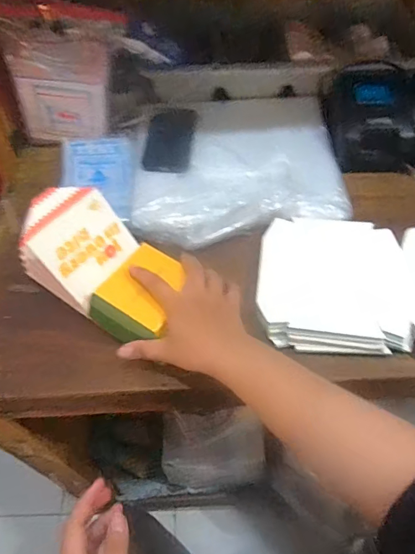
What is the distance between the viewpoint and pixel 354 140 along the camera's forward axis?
676mm

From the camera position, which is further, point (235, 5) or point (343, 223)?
point (235, 5)

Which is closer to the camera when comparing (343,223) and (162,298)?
(162,298)

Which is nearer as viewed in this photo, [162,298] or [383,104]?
[162,298]

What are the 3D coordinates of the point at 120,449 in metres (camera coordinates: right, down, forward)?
(-0.196, 0.389, 0.978)

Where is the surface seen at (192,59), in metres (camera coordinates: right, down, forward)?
(-0.023, -0.357, 0.725)

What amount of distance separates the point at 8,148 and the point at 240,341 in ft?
1.573

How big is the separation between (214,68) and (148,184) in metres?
0.244

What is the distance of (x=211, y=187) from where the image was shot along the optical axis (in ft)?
2.057

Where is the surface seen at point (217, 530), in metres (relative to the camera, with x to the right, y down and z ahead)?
(0.026, 0.632, 1.063)

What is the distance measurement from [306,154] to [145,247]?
0.319m

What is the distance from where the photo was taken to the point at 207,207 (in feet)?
1.966

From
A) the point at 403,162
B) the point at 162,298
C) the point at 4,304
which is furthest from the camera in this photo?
the point at 403,162

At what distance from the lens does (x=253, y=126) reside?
0.721m

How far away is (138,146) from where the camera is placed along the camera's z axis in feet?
2.278

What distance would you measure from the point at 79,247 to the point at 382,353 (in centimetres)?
36.6

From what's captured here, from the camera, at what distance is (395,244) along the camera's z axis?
22.04 inches

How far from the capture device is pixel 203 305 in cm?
45.6

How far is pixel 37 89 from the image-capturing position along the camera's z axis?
62.1 centimetres

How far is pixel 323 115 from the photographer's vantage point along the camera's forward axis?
2.319ft

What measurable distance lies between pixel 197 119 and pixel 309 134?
185 millimetres

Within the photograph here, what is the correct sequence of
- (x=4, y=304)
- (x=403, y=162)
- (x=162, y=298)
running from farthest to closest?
(x=403, y=162), (x=4, y=304), (x=162, y=298)

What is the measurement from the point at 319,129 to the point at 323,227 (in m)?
0.209
